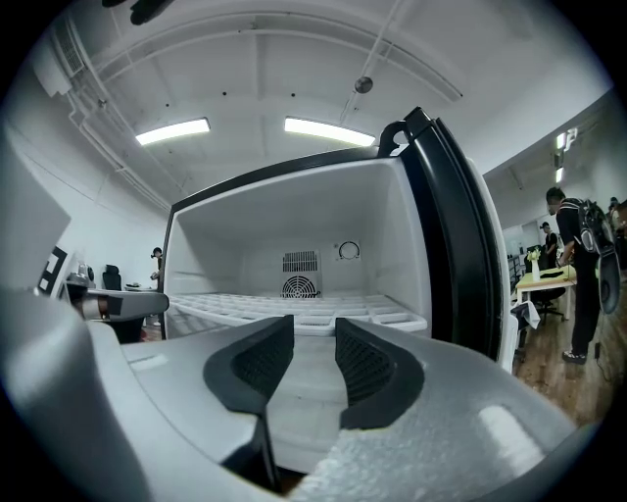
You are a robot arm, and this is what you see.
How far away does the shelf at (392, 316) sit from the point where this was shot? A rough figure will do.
roughly 5 inches
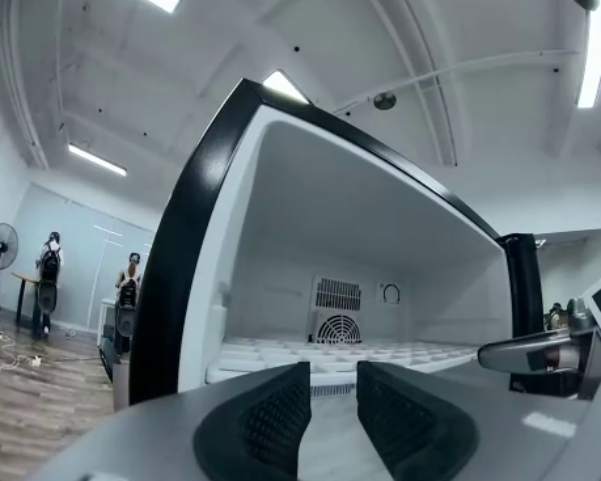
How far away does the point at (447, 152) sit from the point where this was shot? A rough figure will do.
roughly 84 inches
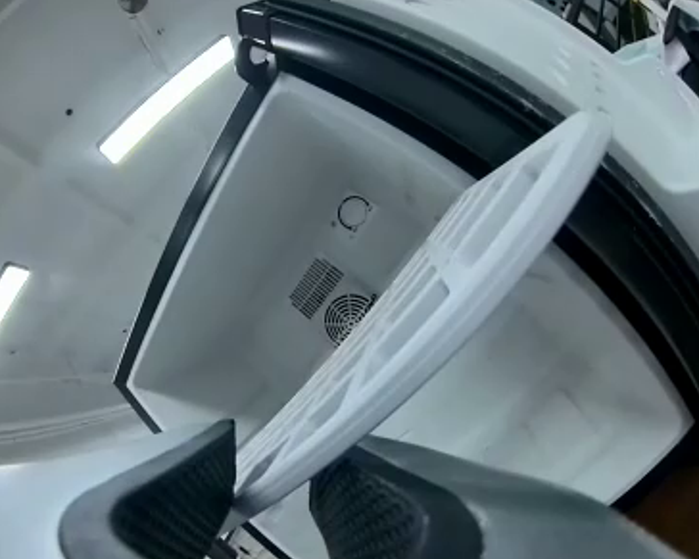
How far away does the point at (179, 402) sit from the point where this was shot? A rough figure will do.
roughly 12 inches
